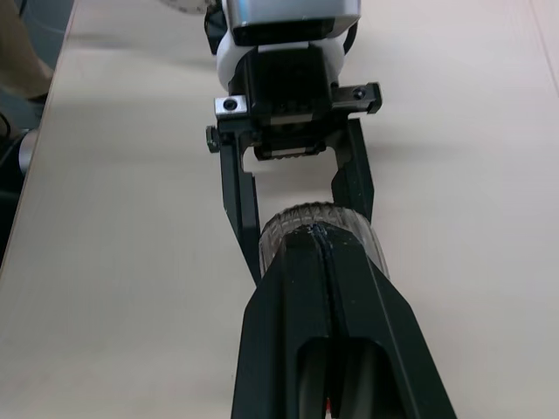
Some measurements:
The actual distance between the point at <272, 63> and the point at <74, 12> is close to 23.3 cm.
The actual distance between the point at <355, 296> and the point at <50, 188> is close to 24.3 cm.
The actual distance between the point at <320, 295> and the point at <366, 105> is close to 11.9 cm.
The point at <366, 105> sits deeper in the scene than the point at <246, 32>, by 5.0 cm.
